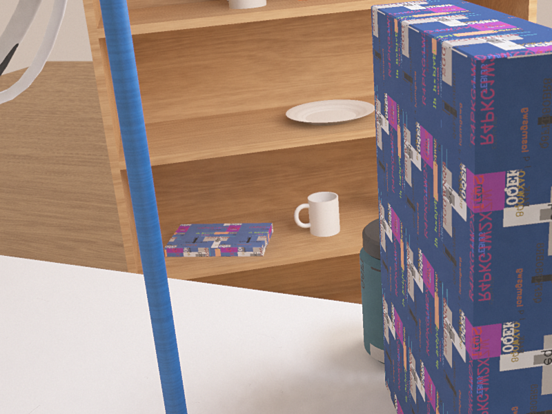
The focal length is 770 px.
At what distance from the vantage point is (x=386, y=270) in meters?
0.54

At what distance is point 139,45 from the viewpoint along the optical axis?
70.35 inches

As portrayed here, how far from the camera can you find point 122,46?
38.8cm

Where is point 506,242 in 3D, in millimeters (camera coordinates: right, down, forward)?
(101, 16, 340)

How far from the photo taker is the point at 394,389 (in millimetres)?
560

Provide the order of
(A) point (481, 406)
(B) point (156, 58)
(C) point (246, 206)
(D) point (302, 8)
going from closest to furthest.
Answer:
(A) point (481, 406), (D) point (302, 8), (B) point (156, 58), (C) point (246, 206)

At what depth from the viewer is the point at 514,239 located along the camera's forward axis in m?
0.34

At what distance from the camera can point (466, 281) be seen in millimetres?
355

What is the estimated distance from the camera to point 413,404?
500 mm

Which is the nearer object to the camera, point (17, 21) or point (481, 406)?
point (481, 406)

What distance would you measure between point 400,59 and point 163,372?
0.744ft

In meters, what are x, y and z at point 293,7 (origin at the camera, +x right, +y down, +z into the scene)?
(0.035, -0.398, 1.541)

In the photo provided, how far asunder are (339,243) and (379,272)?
1.18 m

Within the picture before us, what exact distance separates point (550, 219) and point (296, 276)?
68.28 inches

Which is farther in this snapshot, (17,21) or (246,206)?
(246,206)

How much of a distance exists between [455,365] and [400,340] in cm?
12.9

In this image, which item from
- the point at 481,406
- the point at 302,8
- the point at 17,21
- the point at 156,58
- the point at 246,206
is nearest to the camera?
the point at 481,406

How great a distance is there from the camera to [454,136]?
34.9cm

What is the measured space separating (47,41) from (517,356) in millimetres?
297

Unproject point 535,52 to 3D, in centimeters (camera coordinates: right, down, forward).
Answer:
(10.5, -6.2, 31.2)

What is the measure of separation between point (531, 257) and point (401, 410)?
9.12 inches

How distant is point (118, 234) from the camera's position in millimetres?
2672
